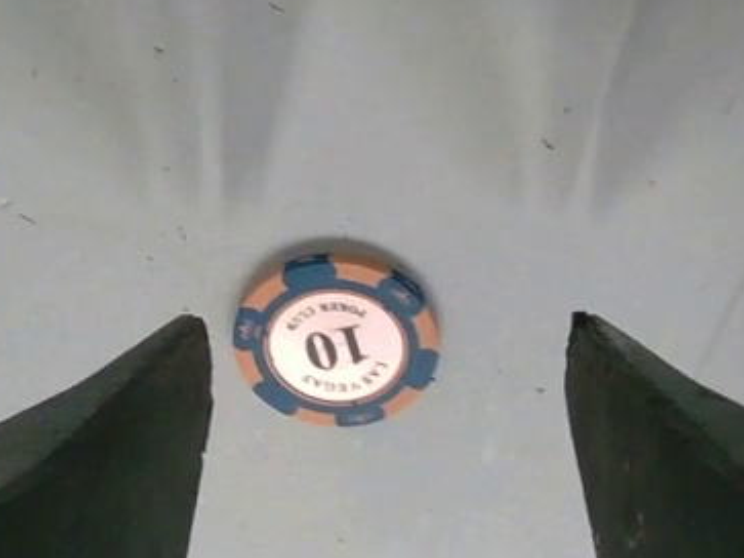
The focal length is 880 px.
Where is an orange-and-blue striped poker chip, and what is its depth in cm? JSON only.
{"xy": [337, 341], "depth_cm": 17.3}
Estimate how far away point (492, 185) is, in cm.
15.7
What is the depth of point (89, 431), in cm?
9.3
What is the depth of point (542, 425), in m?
0.18
